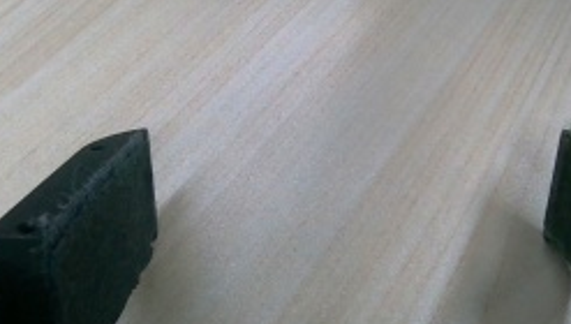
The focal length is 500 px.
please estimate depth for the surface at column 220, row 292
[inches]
Approx. 4.0 in.
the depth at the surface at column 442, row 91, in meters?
Approx. 0.117 m.
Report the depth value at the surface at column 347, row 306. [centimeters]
Approx. 9.8 cm.
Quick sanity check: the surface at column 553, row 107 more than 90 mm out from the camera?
Yes.
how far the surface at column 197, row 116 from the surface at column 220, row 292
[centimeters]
Approx. 4.0 cm.
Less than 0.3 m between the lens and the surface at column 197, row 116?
Yes.
